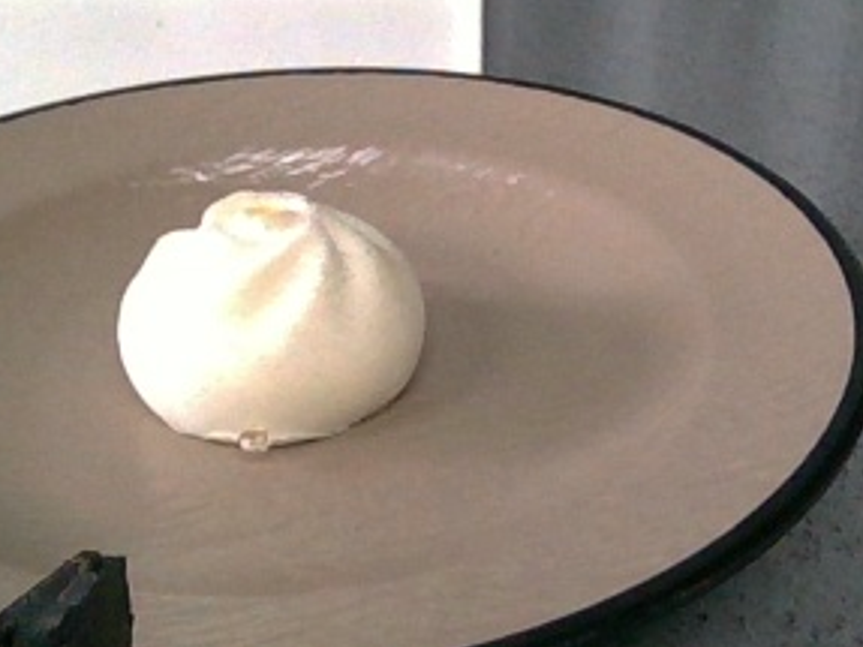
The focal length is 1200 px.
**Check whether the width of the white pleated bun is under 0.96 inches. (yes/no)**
No

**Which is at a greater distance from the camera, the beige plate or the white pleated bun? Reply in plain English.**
From the camera's viewpoint, the farther of the beige plate and the white pleated bun is the beige plate.

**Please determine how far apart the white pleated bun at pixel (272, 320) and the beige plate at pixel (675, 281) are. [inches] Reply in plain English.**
The direct distance between the white pleated bun and the beige plate works out to 3.5 inches.

